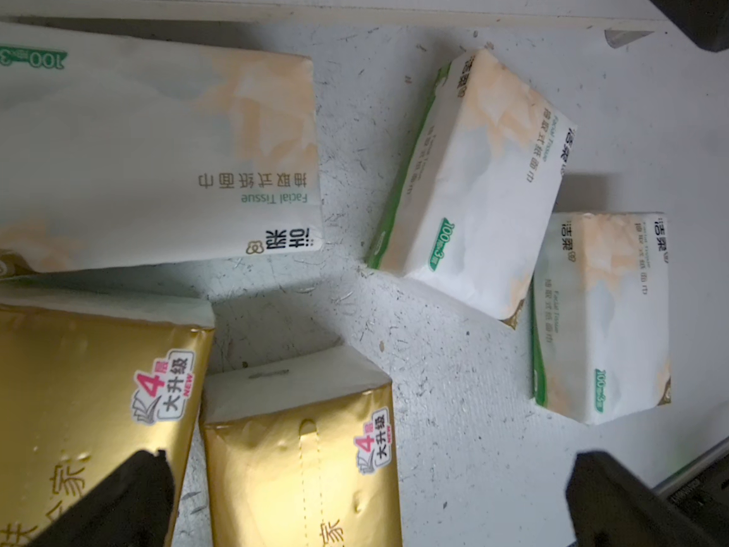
Give me the depth of point (509, 513). Give it in centimeters. Answer: The z-distance from the camera to point (509, 513) is 32.9cm.
Camera distance of point (48, 344)? Give it in centimeters. Answer: The distance from the camera to point (48, 344) is 14.5cm.
Given point (702, 24) and point (530, 399), return the one closer to the camera. Answer: Point (702, 24) and point (530, 399) differ in depth, and the closer of them is point (702, 24).
